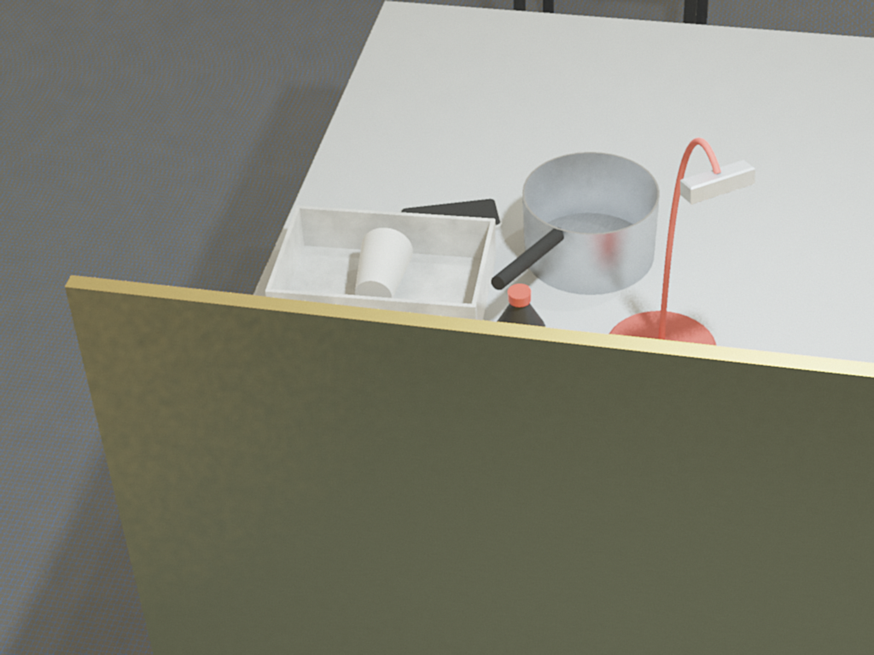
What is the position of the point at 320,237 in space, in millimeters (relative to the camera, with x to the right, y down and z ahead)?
(-176, -136, 2604)

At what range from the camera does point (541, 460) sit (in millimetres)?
1903

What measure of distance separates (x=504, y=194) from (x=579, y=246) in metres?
0.287

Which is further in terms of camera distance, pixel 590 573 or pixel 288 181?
pixel 288 181

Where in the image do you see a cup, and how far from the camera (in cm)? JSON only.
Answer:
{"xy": [382, 263], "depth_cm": 247.3}

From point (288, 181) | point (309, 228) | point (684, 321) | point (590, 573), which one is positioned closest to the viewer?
point (590, 573)

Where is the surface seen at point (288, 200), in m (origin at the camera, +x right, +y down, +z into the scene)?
(-0.332, -0.282, 3.834)

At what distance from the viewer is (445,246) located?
2.576 metres

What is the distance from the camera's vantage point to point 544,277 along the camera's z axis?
99.49 inches

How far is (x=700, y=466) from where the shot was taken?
1.857m

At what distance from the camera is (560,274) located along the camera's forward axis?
98.42 inches

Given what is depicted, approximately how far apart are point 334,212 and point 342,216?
1.4cm

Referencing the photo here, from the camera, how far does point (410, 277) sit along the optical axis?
2553 mm

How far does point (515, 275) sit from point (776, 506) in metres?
0.603

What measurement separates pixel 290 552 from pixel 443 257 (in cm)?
64.1

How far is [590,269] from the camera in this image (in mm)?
2478

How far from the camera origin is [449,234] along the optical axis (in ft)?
8.398

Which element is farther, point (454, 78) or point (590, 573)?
point (454, 78)
